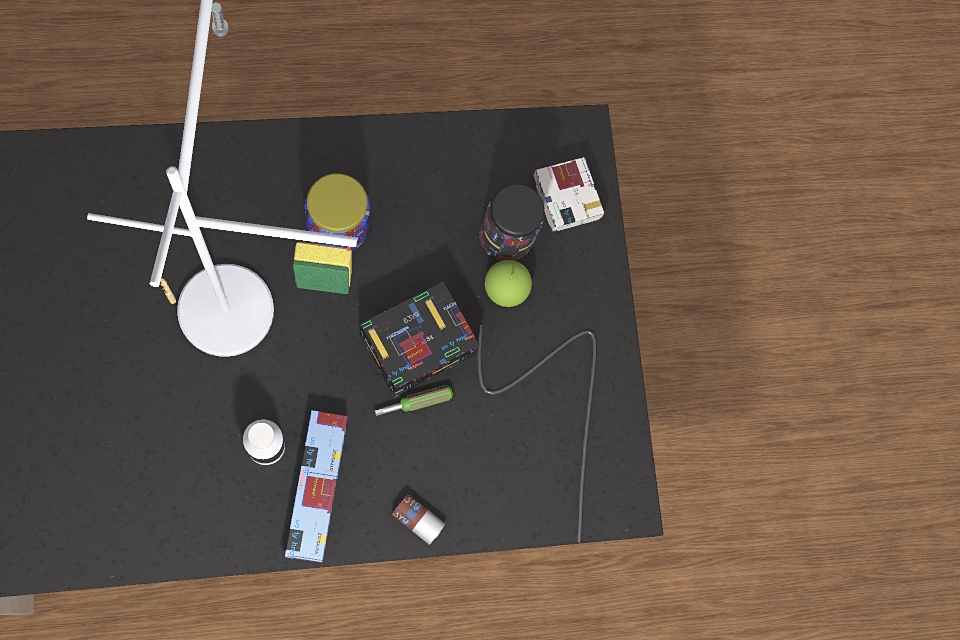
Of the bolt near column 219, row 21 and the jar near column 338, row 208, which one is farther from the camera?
the jar
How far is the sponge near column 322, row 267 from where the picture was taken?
1.2 meters
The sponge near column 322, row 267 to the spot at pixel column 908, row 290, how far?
1.5 meters
